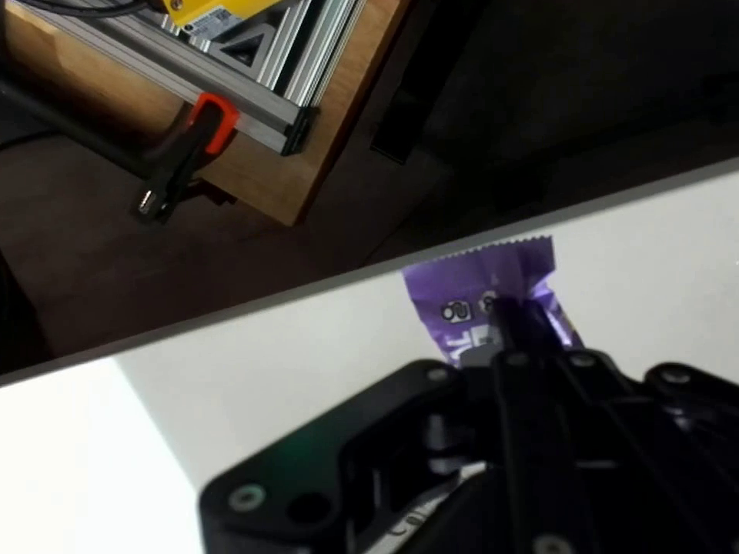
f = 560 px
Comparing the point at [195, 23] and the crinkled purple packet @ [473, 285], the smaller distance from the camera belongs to the crinkled purple packet @ [473, 285].
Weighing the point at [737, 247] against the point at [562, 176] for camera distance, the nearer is the point at [737, 247].
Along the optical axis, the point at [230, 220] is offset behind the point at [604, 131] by 24.0 centimetres.
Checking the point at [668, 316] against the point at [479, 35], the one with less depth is the point at [668, 316].
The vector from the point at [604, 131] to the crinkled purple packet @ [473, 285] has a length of 107.8 centimetres.
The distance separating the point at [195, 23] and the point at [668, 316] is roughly 39.1 centimetres.
